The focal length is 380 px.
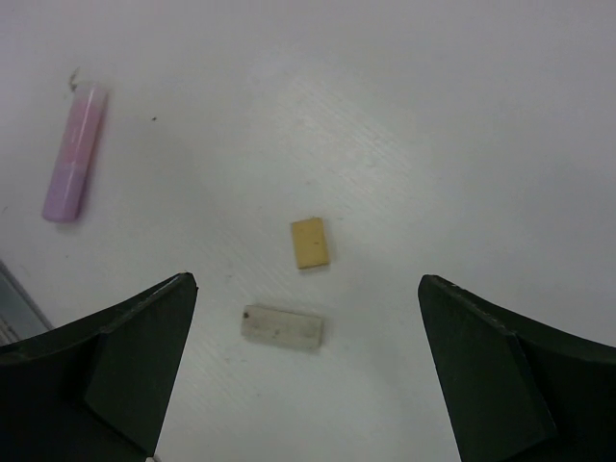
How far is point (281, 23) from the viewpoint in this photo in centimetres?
30.4

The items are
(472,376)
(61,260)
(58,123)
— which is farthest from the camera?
(58,123)

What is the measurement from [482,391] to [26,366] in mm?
98

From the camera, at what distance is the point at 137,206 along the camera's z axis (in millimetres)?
290

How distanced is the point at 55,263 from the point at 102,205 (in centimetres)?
5.7

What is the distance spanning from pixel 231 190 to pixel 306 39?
13.4 cm

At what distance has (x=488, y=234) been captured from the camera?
0.256m

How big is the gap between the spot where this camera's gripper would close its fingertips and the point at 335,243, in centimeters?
12.0

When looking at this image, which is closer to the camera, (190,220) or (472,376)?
(472,376)

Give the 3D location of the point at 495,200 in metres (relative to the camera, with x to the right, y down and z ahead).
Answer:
(0.131, -0.020, 0.259)

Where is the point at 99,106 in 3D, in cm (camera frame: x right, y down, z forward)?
(-16.8, -10.1, 30.8)

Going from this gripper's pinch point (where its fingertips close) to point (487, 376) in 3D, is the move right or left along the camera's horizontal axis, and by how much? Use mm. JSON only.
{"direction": "right", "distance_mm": 44}

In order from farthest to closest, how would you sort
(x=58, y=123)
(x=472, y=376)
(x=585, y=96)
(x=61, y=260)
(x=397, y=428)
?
(x=58, y=123)
(x=61, y=260)
(x=585, y=96)
(x=397, y=428)
(x=472, y=376)

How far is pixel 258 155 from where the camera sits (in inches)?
11.26

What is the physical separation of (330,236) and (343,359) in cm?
8.4

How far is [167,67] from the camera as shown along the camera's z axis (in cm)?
30.9

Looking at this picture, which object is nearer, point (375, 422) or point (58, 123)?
point (375, 422)

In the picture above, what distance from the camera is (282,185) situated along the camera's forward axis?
27.9 centimetres

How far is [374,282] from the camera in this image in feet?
0.849

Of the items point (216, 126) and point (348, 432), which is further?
point (216, 126)

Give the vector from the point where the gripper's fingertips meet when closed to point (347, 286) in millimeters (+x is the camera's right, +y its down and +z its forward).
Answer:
(30, 18, 112)

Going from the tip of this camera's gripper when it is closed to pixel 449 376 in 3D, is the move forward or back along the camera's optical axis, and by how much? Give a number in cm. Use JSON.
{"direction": "back", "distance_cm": 3.4}

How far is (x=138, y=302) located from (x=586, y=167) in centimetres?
28.9

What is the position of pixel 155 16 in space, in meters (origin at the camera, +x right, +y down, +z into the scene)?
(-0.127, -0.181, 0.320)

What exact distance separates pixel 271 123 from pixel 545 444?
0.853ft

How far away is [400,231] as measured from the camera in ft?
0.863

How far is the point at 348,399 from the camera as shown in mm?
247
